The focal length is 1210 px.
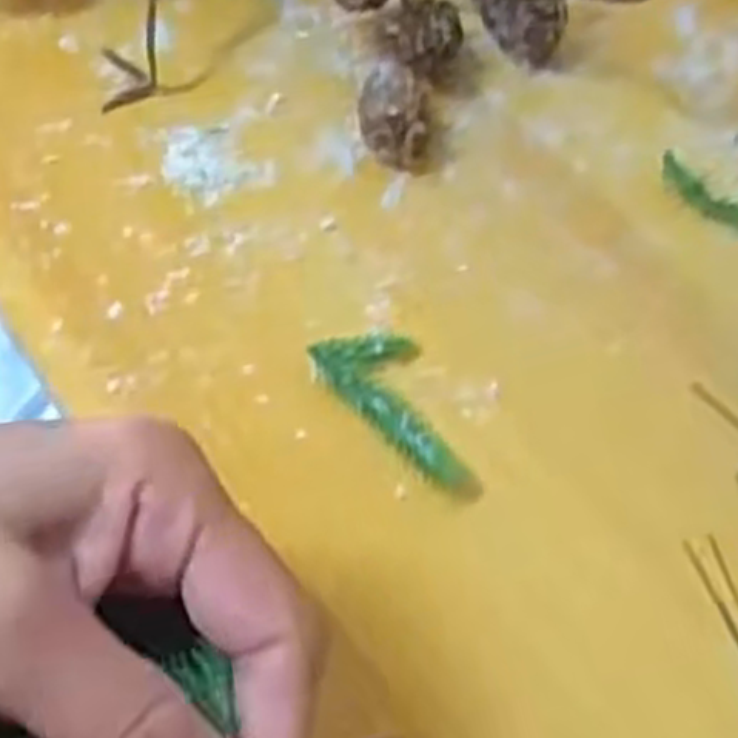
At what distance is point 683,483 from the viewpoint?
32.5cm

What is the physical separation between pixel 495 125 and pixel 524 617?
0.531 feet

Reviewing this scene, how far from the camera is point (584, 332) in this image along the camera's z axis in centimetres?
35.1

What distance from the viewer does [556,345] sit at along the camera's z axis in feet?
1.148

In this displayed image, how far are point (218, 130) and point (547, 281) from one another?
0.393ft

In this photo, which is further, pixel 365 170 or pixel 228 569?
pixel 365 170

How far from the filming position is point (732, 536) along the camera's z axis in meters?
0.317

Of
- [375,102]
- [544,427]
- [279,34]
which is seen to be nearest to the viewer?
[544,427]

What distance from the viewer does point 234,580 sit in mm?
239

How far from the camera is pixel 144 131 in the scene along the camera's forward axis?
394 millimetres

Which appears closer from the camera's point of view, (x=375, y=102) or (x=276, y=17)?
(x=375, y=102)

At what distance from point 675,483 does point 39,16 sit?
0.273 meters

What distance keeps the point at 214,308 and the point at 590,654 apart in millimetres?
142

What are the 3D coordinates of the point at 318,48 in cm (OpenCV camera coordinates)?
(-1.8, -11.1, 41.1)

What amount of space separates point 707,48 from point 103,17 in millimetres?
212

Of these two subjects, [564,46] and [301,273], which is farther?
[564,46]

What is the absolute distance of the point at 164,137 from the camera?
39.1 cm

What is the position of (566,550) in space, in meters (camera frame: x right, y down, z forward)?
(0.050, 0.046, 0.317)

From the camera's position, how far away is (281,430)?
13.26 inches

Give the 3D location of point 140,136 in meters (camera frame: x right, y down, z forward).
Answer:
(-0.076, -0.077, 0.394)

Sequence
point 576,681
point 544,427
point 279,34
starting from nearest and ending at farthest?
1. point 576,681
2. point 544,427
3. point 279,34

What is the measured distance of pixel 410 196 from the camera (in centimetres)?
37.7

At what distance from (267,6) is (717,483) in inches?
8.97
